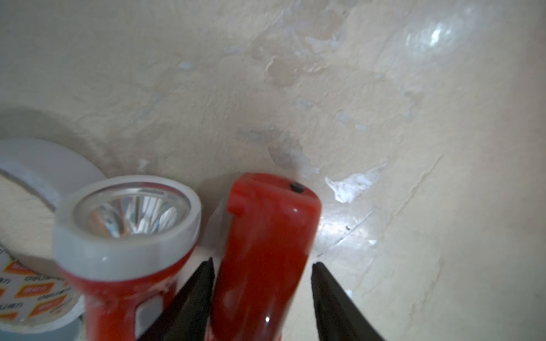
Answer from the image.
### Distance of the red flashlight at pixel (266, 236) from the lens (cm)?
About 6.5 centimeters

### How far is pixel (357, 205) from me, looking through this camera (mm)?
About 100 millimeters

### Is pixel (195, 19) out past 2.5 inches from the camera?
Yes

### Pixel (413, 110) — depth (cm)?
About 8.8 centimeters

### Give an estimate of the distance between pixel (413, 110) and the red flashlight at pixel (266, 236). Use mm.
About 86 millimeters

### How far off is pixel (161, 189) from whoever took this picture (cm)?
About 9.1 centimeters

